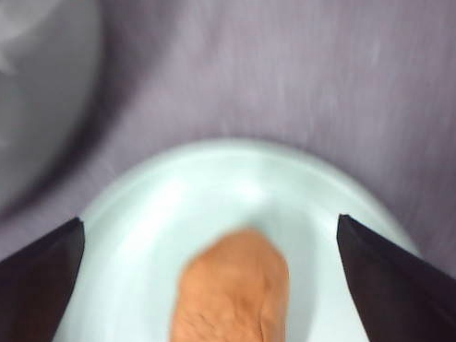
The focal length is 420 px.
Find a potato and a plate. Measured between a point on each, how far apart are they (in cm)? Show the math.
Potato: at (231, 298), depth ~ 17.6 cm
Plate: at (165, 215), depth ~ 24.5 cm
Offset across the image ~ 4.1 cm
Depth offset = 24.5 - 17.6 = 6.9 cm
Distance = sqrt(offset across the image**2 + depth offset**2) = sqrt(4.1**2 + 6.9**2) = 8.0 cm
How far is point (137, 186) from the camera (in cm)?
23.8
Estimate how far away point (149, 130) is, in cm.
27.8
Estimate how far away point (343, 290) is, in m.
0.217
